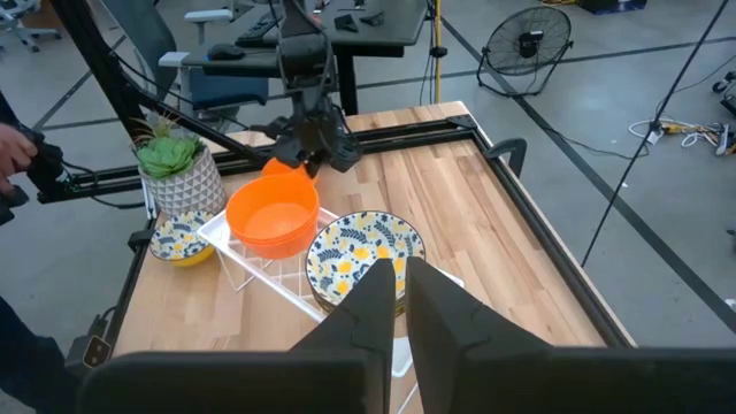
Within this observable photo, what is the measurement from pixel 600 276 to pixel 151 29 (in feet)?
7.170

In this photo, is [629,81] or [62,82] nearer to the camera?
[629,81]

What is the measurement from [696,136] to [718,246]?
0.933 m

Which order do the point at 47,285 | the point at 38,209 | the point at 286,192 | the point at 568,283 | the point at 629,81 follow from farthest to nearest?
the point at 629,81, the point at 38,209, the point at 47,285, the point at 568,283, the point at 286,192

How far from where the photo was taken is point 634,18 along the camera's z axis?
3.670 m

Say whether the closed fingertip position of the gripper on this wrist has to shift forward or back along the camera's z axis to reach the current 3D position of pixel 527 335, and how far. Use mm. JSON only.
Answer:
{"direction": "back", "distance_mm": 47}

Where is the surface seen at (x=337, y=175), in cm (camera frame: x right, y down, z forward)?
(-6.0, -7.6, 83.8)

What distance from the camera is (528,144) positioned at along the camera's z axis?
91.84 inches

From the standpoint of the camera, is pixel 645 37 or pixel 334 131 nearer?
pixel 334 131

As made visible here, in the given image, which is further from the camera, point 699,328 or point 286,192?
point 699,328

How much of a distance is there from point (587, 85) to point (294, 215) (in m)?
3.043

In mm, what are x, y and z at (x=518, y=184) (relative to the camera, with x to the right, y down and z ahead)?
(314, -51, 761)

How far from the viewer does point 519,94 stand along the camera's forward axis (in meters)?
2.728

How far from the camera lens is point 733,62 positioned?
2.891m

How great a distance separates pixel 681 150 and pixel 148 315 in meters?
2.792

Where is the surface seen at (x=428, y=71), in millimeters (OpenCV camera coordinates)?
(517, -1107, 3000)

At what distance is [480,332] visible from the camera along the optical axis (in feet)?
0.210

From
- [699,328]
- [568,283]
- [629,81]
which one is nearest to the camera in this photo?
[568,283]

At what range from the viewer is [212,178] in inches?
29.17

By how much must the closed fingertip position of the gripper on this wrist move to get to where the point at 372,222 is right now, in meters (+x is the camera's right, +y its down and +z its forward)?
(-0.002, -0.003, 0.321)

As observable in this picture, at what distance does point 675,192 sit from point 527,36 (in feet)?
4.435

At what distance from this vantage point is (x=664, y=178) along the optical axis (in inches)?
79.82

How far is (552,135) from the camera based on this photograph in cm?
238.8

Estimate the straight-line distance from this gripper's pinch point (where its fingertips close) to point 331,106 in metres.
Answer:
0.508

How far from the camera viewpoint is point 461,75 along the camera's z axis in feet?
10.050

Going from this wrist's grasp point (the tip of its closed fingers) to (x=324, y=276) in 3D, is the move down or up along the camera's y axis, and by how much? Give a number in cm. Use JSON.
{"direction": "down", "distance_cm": 5.4}

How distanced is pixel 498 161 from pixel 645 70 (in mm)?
3017
